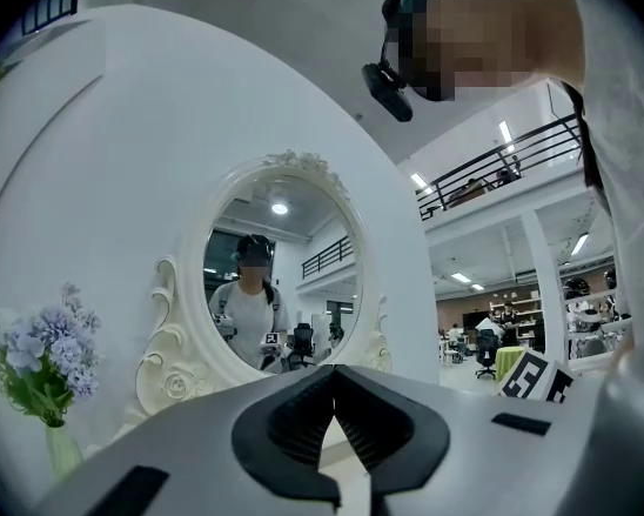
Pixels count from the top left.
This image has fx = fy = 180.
Now find how far the spot at x=430, y=303 is from the spot at x=277, y=134.
a: 104.4 centimeters
b: 427.1 centimeters
c: 211.2 centimeters
a
From this vantage point, how far off is the spot at x=430, y=303?
a: 18.5 centimeters
b: 187.1 centimeters
c: 40.1 centimeters
d: 86.6 centimeters
d
What is the true 3D distance from the spot at x=414, y=263 to the spot at x=387, y=234?
a: 25.7 centimeters
b: 14.4 centimeters
a
From where this photo was taken, how far away is the spot at x=414, y=263?
a: 156.3 centimeters
b: 43.9 centimeters
c: 82.8 centimeters
d: 23.3 centimeters
c
camera distance: the spot at x=208, y=234 less than the spot at x=387, y=234?
a: Yes
b: No
a
depth of the spot at x=223, y=149
a: 130.9 centimeters
b: 72.0 centimeters
c: 238.3 centimeters
d: 39.5 centimeters
d
Does the spot at x=212, y=131 fall at a range of less than 20 centimeters from the camera?
a: No
b: Yes
a
